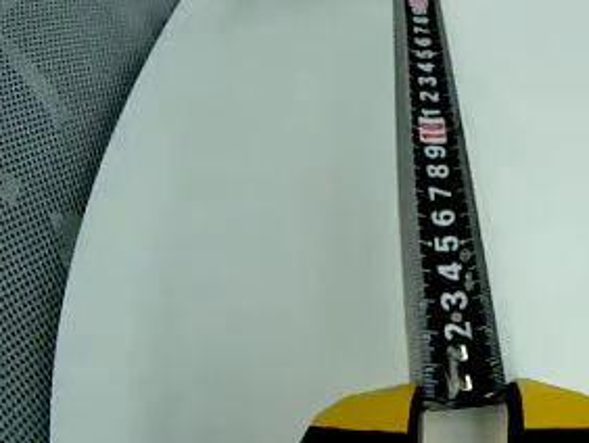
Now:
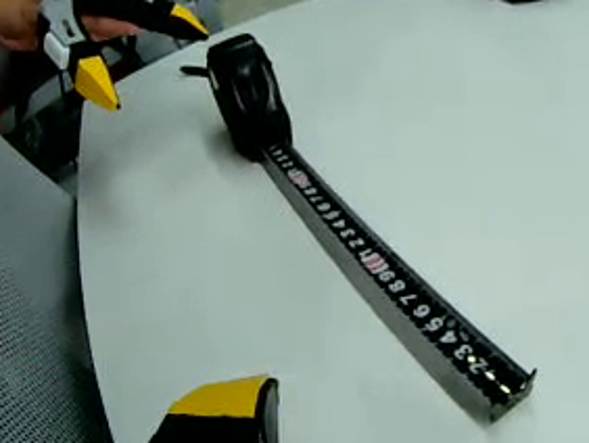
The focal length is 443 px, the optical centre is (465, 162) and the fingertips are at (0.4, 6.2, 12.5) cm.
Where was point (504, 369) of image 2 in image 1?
[483, 357]
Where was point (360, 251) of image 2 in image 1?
[425, 108]
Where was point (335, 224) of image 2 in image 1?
[421, 65]
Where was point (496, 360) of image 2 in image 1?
[482, 339]
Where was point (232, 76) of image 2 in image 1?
out of view
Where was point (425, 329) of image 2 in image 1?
[430, 244]
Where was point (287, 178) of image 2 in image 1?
out of view
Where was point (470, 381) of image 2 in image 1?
[433, 346]
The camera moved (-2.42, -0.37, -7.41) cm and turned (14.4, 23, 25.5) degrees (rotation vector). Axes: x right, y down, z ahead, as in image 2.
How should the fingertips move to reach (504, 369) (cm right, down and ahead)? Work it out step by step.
Same point in image 1: (483, 357)
Lens distortion: large, but it has little effect on this depth
Corrected for the turn = (483, 357) rotated by (-14.4, -23, -25.5) degrees = (422, 524)
Disparity in y = 524 - 369 = 155 px
Pixels from centre = 524 - 162 = 362 px
Depth = (focal length · move down - pixels from centre · move ahead) / disparity = (443 · (-0.37) - 362 · (-7.41)) / 155 = (-163.91 - (-2682.42)) / 155 = 2518.51 / 155 = 16.2 cm
Right of the camera ≈ 1.6 cm
Down from the camera ≈ 8.2 cm
Offset = (right, down, depth) - fingertips = (1.6, 8.2, 16.2) - (0.4, 6.2, 12.5) = (1.2, 2.0, 3.7) cm
Between the fingers? no
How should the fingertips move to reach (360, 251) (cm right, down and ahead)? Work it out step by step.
Same point in image 1: (425, 108)
Lens distortion: small
Corrected for the turn = (425, 108) rotated by (-14.4, -23, -25.5) degrees = (236, 287)
Disparity in x = 236 - 360 = -124 px
Pixels from centre = 236 - 465 = -229 px
Depth = (focal length · move right - pixels from centre · move ahead) / disparity = (443 · (-2.42) - (-229) · (-7.41)) / (-124) = (-1072.06 - 1696.89) / (-124) = -2768.95 / (-124) = 22.3 cm
Right of the camera ≈ -5.5 cm
Down from the camera ≈ 4.6 cm
Offset = (right, down, depth) - fingertips = (-5.5, 4.6, 22.3) - (0.4, 6.2, 12.5) = (-5.9, -1.6, 9.8) cm
Between the fingers? no
